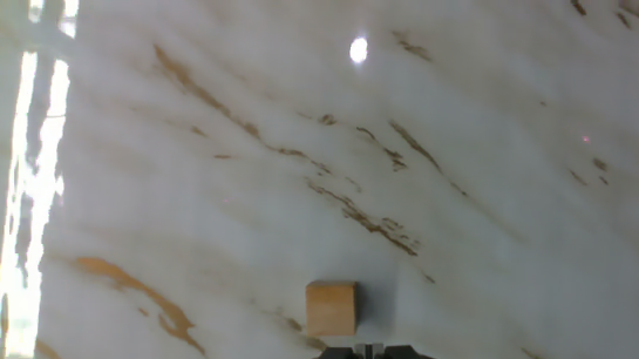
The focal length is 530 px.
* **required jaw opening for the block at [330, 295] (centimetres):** 3
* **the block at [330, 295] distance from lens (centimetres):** 32
